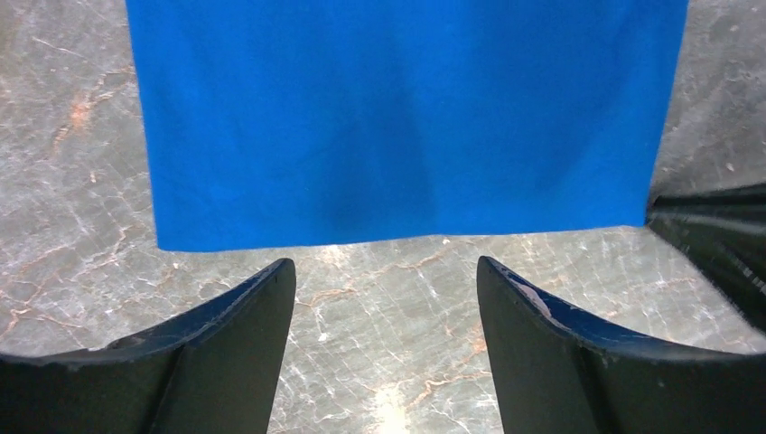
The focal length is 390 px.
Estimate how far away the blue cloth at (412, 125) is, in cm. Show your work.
True size ≈ 28.8 cm
Opposite edges: (145, 125), (662, 125)
Size in the image = 662 - 145 = 517 px
Distance = focal length · true size / size in the image = 390 · 28.8 / 517 = 21.7 cm
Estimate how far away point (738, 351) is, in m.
0.255
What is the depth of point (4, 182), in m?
0.240
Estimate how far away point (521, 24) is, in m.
0.195
